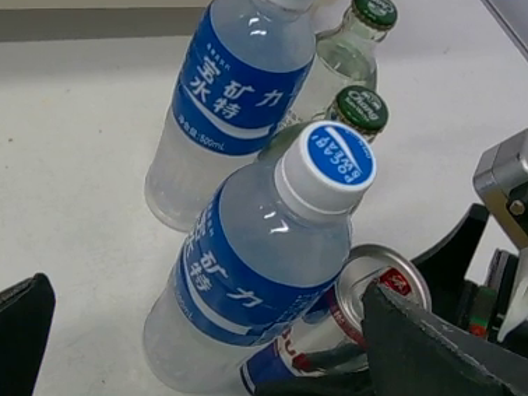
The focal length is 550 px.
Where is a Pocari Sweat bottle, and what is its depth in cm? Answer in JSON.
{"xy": [252, 49], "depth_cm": 26.0}
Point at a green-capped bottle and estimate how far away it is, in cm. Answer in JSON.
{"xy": [345, 63], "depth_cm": 32.2}
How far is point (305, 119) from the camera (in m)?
0.348
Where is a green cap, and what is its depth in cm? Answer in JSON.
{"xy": [373, 7], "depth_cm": 30.1}
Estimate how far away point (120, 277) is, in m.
0.359
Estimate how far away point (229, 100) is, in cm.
27.9
